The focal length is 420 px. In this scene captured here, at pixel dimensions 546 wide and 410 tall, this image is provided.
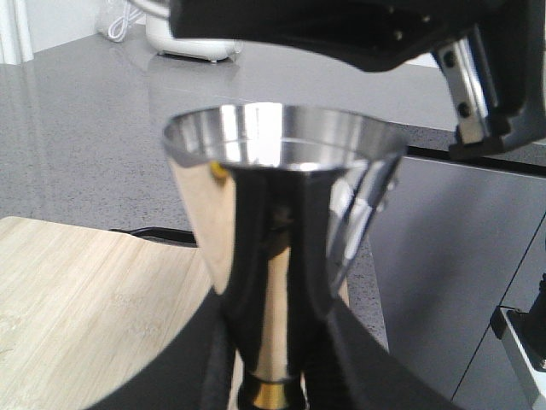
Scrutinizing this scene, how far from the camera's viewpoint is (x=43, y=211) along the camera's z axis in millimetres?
385

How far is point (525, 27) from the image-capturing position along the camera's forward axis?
11.0cm

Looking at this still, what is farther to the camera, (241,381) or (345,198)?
(241,381)

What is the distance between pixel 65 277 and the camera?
29.0 cm

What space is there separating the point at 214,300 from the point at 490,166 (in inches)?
31.51

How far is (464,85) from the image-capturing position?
0.12 metres

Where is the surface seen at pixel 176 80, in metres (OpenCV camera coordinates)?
(-0.186, -0.204, 0.805)

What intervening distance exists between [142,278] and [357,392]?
10.13 inches

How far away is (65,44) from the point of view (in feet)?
3.05

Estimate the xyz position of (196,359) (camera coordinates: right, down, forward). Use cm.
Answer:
(-1.3, 2.9, 7.3)

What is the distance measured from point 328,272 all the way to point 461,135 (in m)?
0.07

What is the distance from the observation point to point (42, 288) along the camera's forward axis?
0.28 m

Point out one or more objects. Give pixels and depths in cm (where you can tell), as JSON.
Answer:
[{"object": "steel jigger", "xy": [273, 214], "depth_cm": 6.7}, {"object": "gold band", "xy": [273, 395]}]

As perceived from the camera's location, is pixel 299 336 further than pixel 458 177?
No

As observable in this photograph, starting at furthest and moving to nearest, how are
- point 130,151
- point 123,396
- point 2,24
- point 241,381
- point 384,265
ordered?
1. point 384,265
2. point 2,24
3. point 130,151
4. point 241,381
5. point 123,396

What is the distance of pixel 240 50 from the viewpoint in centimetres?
102.9

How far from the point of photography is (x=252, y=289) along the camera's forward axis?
79 millimetres

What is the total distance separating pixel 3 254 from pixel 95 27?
2.982 ft
